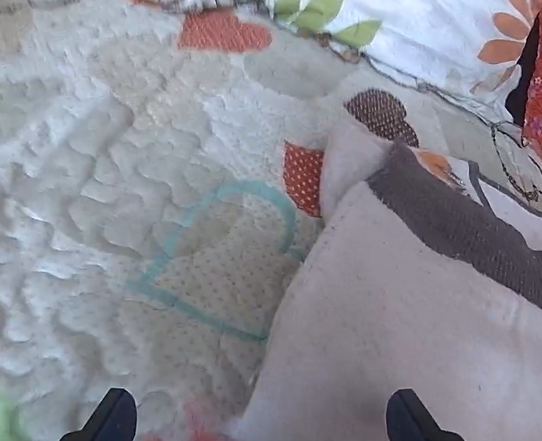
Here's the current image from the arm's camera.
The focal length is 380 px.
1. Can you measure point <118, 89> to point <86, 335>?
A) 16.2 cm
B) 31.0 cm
A) 16.2 cm
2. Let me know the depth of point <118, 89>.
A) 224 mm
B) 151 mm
A) 224 mm
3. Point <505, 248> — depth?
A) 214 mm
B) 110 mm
A) 214 mm
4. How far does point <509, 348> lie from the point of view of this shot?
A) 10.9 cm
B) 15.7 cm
B) 15.7 cm
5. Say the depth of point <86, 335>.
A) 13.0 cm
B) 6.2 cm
A) 13.0 cm
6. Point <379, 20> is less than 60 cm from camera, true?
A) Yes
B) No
A) Yes
